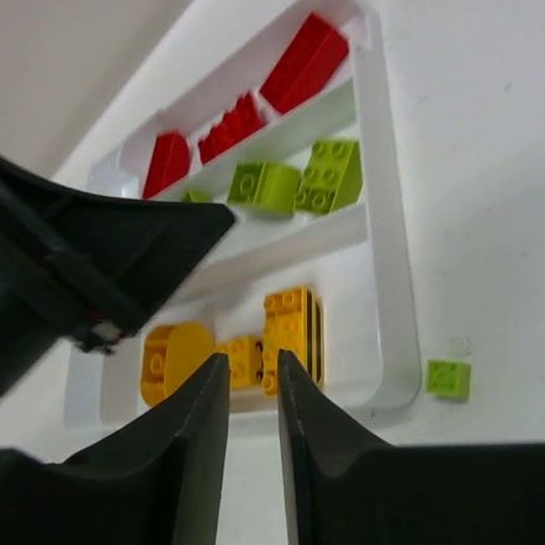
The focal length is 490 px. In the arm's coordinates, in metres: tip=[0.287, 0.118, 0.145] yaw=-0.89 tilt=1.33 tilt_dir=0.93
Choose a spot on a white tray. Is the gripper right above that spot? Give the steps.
White tray: at (348, 253)
Spot straight below the gripper: (447, 401)
Offset right in the picture ≈ -0.046 m
Offset up in the picture ≈ 0.091 m
Picture right, in the arm's axes = (cos(yaw), sin(yaw)) = (cos(-0.89), sin(-0.89)) = (0.629, -0.777)
Picture up, in the arm's axes = (-sin(yaw), cos(yaw)) = (0.777, 0.629)
Move = offset right × picture right + offset up × picture up = -0.046 × (0.629, -0.777) + 0.091 × (0.777, 0.629) = (0.042, 0.093) m
New position = tip + move = (0.287, 0.118) + (0.042, 0.093) = (0.329, 0.211) m
Distance to move = √(0.042² + 0.093²) = 0.102 m
Lined up (within 0.02 m)? 0.102 ≥ 0.02, so no
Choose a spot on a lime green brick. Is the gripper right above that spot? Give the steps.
Lime green brick: at (446, 376)
Spot straight below the gripper: (447, 401)
Offset right in the picture ≈ 0.007 m
Offset up in the picture ≈ 0.010 m
Picture right, in the arm's axes = (cos(yaw), sin(yaw)) = (cos(-0.89), sin(-0.89)) = (0.629, -0.777)
Picture up, in the arm's axes = (-sin(yaw), cos(yaw)) = (0.777, 0.629)
Move = offset right × picture right + offset up × picture up = 0.007 × (0.629, -0.777) + 0.010 × (0.777, 0.629) = (0.012, 0.001) m
New position = tip + move = (0.287, 0.118) + (0.012, 0.001) = (0.299, 0.119) m
Distance to move = √(0.012² + 0.001²) = 0.012 m
Lined up (within 0.02 m)? 0.012 < 0.02, so yes
